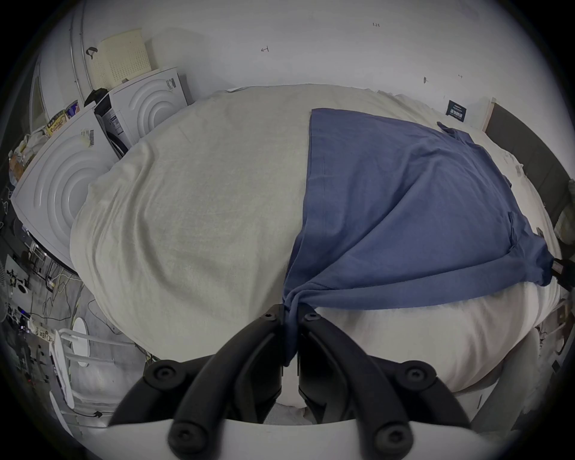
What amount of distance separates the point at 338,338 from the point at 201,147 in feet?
1.288

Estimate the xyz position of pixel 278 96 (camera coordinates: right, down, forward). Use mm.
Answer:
(-34, -500, 509)

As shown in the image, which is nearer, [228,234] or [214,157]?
[228,234]

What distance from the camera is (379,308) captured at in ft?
0.408

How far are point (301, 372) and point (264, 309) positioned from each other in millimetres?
69

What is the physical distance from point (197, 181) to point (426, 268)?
329 millimetres

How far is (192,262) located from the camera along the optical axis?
0.546 feet

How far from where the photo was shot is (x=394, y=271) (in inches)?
5.53

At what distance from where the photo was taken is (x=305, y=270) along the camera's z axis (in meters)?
0.146

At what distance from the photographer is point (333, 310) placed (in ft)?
0.428

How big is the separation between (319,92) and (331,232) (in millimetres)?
687

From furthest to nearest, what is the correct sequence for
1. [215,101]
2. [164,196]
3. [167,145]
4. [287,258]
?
[215,101]
[167,145]
[164,196]
[287,258]

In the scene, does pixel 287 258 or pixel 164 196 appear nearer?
pixel 287 258

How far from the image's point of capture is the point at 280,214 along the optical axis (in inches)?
7.49

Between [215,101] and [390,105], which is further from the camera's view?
[215,101]

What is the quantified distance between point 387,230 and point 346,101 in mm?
518

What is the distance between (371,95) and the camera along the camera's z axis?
1.814 ft

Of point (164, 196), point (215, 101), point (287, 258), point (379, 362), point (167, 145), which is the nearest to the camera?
point (379, 362)

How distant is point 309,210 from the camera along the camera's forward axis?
7.34 inches

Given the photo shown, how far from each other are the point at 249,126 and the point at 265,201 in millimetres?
251

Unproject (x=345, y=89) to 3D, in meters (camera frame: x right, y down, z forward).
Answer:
(0.282, -0.691, 0.614)

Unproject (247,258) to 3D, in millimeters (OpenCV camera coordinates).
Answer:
(-40, 27, 165)

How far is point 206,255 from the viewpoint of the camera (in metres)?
0.170
